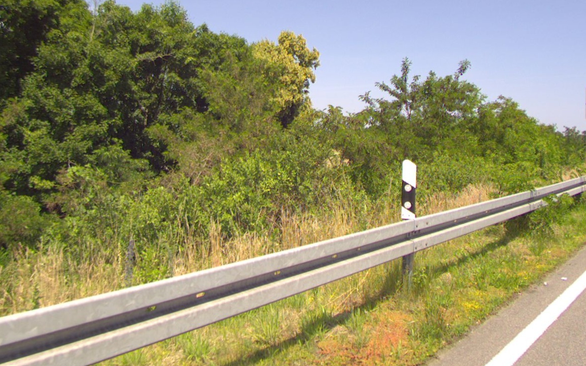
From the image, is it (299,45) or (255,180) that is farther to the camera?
(299,45)

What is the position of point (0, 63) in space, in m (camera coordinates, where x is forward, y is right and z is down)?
(25.94, -16.31, -6.35)

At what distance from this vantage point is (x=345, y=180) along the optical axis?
1026cm

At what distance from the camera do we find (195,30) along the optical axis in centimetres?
2670

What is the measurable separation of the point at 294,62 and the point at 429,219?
972 inches

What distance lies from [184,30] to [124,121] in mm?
6350

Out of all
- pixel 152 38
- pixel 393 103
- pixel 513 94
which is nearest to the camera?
pixel 393 103

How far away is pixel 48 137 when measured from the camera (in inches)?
866

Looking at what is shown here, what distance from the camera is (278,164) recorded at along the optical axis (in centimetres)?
1027

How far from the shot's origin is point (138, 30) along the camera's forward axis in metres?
26.7

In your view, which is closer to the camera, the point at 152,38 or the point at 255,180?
the point at 255,180

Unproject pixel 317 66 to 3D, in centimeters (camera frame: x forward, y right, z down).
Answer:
(3486, 172, -795)

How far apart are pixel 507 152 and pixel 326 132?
1609 centimetres

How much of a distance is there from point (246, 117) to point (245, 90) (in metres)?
0.76

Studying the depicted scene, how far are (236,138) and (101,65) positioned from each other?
664 inches

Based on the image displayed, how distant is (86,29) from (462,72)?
2003 centimetres

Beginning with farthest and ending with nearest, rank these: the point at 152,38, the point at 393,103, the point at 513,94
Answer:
the point at 513,94 → the point at 152,38 → the point at 393,103

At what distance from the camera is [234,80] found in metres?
12.3

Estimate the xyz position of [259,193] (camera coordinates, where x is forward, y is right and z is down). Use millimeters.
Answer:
(8896, -600, 171)

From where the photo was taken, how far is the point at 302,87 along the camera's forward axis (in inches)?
1351

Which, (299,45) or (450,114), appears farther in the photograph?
(299,45)

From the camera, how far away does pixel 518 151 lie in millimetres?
23198

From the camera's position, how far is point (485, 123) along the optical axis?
23798mm
